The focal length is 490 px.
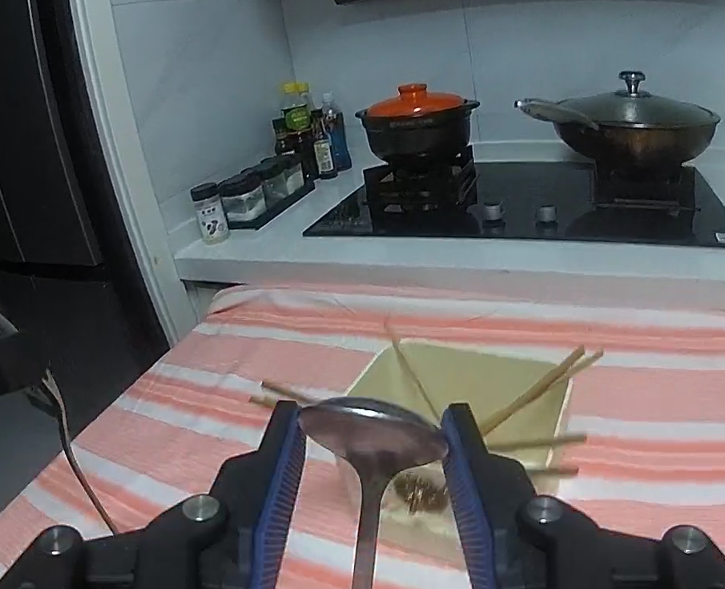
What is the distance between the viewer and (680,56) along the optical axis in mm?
832

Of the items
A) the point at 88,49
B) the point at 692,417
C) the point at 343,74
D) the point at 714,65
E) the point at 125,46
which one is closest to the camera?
the point at 692,417

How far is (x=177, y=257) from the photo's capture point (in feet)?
2.969

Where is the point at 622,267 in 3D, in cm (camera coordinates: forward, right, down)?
(59.2, 34.8, -3.5)

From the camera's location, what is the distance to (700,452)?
0.368 metres

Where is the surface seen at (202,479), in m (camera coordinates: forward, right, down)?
(0.467, -0.166, 0.192)

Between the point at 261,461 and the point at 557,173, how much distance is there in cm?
100.5

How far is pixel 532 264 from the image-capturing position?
638 mm

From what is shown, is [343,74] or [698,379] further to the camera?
[343,74]

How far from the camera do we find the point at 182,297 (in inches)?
36.87

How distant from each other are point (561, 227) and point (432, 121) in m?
0.301

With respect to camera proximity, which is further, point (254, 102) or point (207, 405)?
point (254, 102)

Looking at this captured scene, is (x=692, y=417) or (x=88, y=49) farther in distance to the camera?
(x=88, y=49)

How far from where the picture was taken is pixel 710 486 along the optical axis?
1.092ft

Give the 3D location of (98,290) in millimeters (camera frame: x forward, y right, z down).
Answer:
(982, -585, -6)

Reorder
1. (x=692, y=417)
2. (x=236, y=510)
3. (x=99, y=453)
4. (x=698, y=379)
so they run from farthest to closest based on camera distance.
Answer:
(x=99, y=453) → (x=698, y=379) → (x=692, y=417) → (x=236, y=510)

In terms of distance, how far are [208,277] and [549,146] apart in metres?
0.819

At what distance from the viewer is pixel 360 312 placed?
0.693 meters

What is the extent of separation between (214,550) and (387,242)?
0.733m

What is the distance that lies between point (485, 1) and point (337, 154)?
537 mm

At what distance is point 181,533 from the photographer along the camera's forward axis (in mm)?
69

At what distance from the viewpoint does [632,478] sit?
37.1 centimetres

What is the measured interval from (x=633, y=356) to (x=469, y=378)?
254 mm
